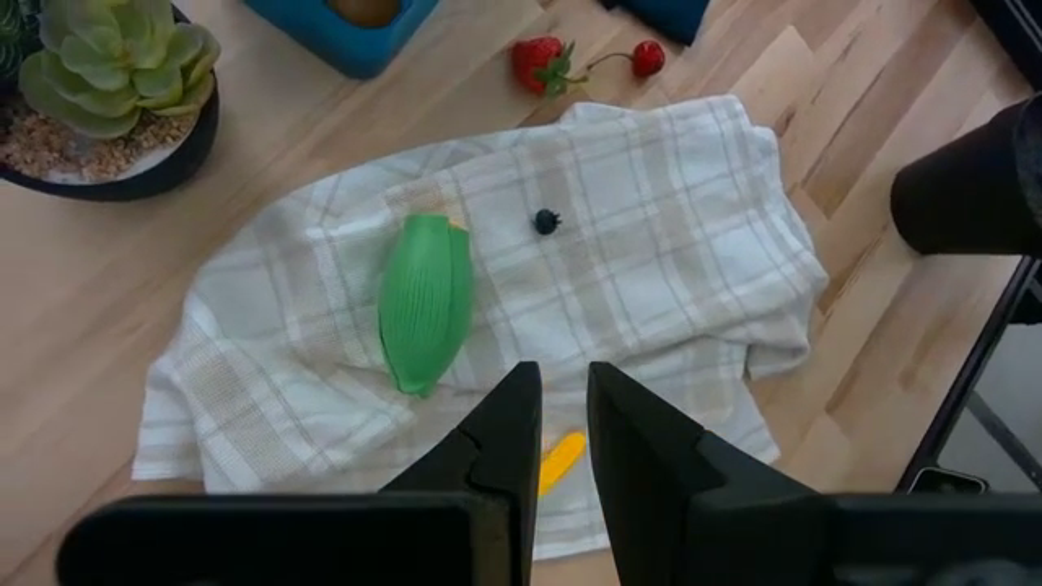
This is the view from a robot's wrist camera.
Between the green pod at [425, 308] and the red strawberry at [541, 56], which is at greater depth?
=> the red strawberry
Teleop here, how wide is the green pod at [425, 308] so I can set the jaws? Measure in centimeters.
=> roughly 4.5 centimeters
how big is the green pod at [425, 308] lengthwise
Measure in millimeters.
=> roughly 88 millimeters
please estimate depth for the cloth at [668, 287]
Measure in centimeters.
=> roughly 34.8 centimeters
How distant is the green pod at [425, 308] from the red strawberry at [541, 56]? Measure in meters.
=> roughly 0.182 meters
